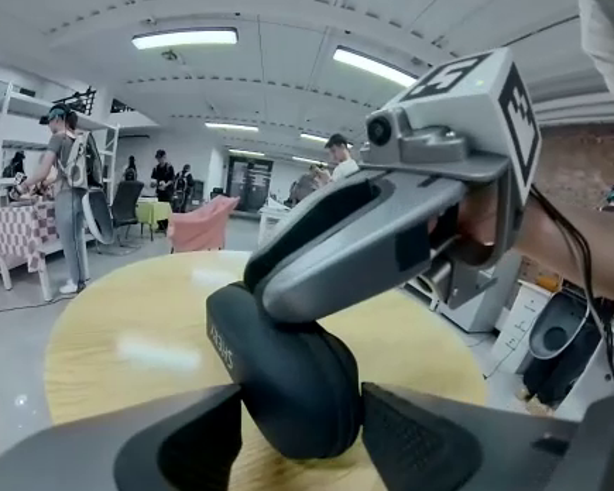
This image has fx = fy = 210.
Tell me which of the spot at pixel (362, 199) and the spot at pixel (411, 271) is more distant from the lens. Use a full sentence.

Comparing the spot at pixel (411, 271) and the spot at pixel (362, 199), the more distant object is the spot at pixel (362, 199).

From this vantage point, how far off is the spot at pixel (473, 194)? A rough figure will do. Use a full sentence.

Measured from the camera, the spot at pixel (473, 194) is 11cm away.

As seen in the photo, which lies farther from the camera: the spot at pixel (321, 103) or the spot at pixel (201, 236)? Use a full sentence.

Given the spot at pixel (321, 103) and the spot at pixel (201, 236), the farther one from the lens is the spot at pixel (321, 103).

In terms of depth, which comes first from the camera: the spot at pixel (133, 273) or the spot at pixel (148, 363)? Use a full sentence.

Of the spot at pixel (133, 273) and the spot at pixel (148, 363), nearest the camera position is the spot at pixel (148, 363).

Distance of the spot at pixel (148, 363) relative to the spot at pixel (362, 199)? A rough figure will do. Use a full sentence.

In the real scene, the spot at pixel (362, 199) and the spot at pixel (148, 363) are separated by 23cm, point to point.

